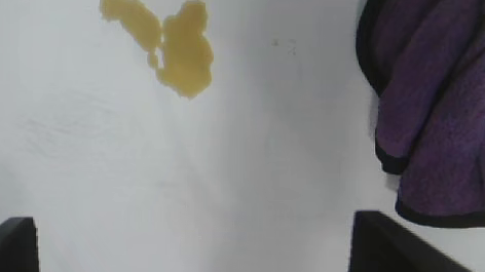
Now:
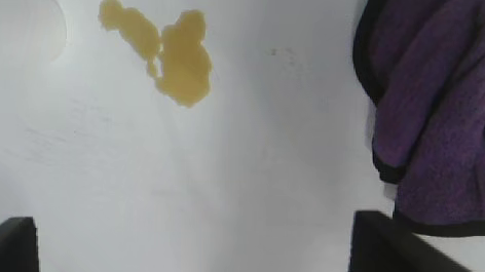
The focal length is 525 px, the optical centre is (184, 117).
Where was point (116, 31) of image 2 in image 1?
[117, 21]
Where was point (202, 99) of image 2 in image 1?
[204, 90]
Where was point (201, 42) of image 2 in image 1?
[203, 33]
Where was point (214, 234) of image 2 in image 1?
[215, 225]
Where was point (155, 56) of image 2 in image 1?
[157, 47]
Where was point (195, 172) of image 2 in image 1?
[197, 164]
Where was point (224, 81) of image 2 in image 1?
[226, 72]
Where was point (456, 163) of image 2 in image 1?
[460, 154]
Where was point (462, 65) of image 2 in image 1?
[467, 54]
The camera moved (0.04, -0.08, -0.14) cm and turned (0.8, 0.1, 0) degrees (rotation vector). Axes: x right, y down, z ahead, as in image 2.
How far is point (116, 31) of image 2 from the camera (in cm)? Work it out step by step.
Match in image 1: (117, 21)
Lens distortion: small
Corrected for the turn = (117, 21) rotated by (-0.8, -0.1, 0) degrees = (116, 29)
Disparity in y = 29 - 31 = -2 px, too small to triangulate
Depth ~ 35.1 cm
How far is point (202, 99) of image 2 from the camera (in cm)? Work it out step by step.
Match in image 1: (204, 90)
Lens distortion: small
Corrected for the turn = (204, 90) rotated by (-0.8, -0.1, 0) degrees = (203, 97)
Disparity in y = 97 - 99 = -2 px, too small to triangulate
Depth ~ 31.7 cm
